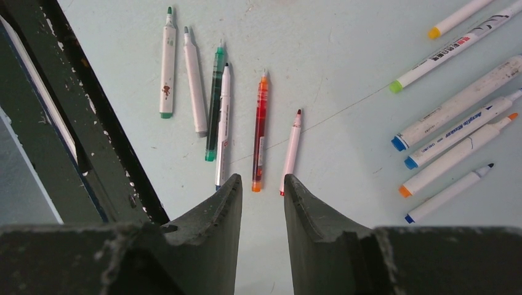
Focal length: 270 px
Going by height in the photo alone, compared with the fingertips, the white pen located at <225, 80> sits higher.
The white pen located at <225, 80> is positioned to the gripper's left.
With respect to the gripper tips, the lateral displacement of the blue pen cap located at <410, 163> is 0.134 m right.
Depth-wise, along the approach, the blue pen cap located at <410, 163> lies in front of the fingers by 0.059 m.
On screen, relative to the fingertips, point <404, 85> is higher.
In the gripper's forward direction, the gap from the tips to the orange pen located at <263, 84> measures 0.129 m.
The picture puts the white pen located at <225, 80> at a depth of 0.263 m.
